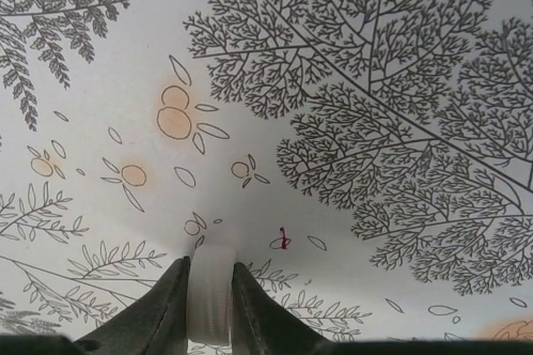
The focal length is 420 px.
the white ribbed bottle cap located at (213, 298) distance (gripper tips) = 0.013 m
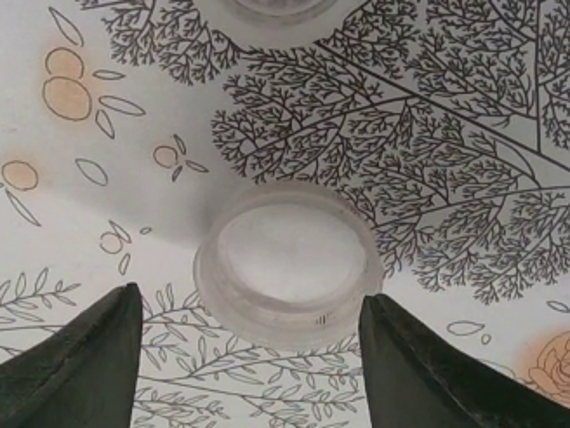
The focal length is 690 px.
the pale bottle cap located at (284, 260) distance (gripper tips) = 0.019 m
